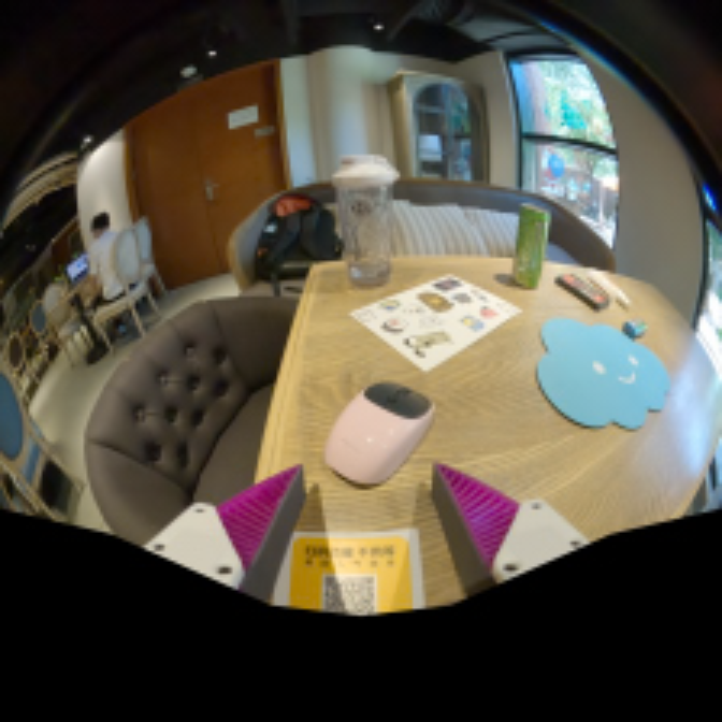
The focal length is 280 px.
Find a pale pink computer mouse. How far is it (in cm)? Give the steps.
Location: (378, 433)
Edge pixels: (345, 408), (407, 454)
Span in the image = √((407 − 345)² + (454 − 408)²) = 77 px
Actual span ≈ 6.2 cm
Distance = focal length × actual span ÷ span in the image = 280 × 6.2 ÷ 77 = 22.5 cm
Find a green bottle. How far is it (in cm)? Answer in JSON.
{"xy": [533, 233], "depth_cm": 37.0}
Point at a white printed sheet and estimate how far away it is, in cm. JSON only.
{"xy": [433, 320], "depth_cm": 36.6}
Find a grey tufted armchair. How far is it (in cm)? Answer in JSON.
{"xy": [178, 423], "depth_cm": 48.2}
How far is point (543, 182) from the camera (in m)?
1.62
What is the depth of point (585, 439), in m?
0.20
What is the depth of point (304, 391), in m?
0.29
